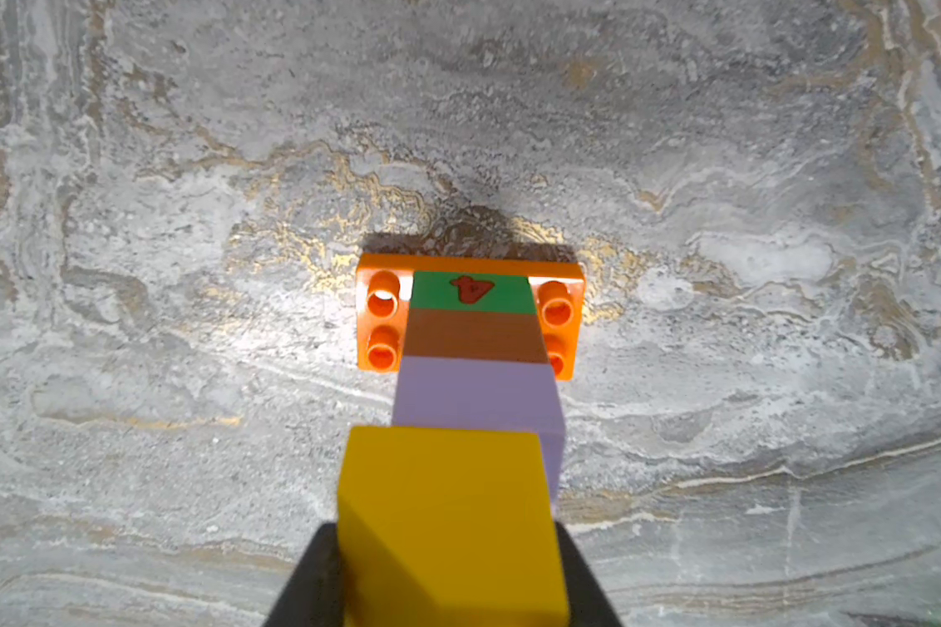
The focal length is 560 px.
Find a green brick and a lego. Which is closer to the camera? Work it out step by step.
Green brick: pixel (440, 295), depth: about 14.0 cm
Lego: pixel (479, 392), depth: about 10.7 cm
Compare the depths: 10.7 < 14.0
Answer: lego
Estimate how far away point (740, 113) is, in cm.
14.9
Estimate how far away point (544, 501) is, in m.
0.082
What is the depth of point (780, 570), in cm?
20.0
